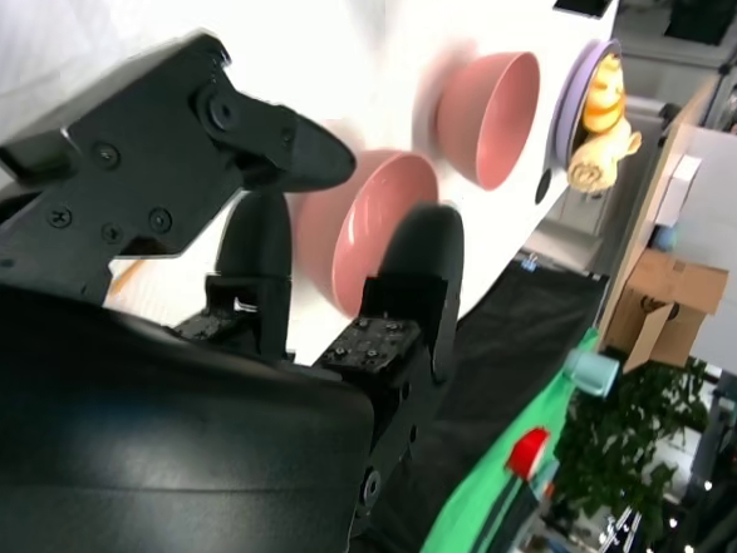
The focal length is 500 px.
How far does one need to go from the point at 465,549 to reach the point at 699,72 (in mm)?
1720

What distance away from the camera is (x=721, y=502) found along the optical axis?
4.123 metres

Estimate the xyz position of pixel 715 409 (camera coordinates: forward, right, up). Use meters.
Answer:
(4.105, 2.982, -1.146)

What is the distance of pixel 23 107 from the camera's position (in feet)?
0.616

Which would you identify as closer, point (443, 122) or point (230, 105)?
point (230, 105)

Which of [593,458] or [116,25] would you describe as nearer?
[116,25]

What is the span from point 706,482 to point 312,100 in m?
5.240

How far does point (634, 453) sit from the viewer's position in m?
3.445

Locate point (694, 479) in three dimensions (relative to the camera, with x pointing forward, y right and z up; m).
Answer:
(4.182, 2.865, -1.787)

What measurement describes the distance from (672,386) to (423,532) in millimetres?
3381

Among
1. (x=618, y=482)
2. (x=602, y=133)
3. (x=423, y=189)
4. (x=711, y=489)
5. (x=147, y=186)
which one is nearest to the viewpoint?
(x=147, y=186)

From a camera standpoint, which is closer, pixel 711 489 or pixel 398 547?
pixel 398 547

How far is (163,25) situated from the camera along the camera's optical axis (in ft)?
0.713

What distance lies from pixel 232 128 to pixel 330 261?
0.711ft

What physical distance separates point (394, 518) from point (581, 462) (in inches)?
126.45

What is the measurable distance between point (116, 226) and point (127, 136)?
0.043 feet

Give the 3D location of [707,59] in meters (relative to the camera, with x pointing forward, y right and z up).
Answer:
(1.632, 1.149, 0.738)

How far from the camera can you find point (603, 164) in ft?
2.155

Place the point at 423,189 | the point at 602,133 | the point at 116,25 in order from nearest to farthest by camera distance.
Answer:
the point at 116,25 → the point at 423,189 → the point at 602,133

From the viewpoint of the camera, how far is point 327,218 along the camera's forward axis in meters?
0.306

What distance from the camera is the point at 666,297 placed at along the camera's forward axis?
68.60 inches

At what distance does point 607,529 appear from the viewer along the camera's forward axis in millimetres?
4210

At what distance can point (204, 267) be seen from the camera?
0.293 metres
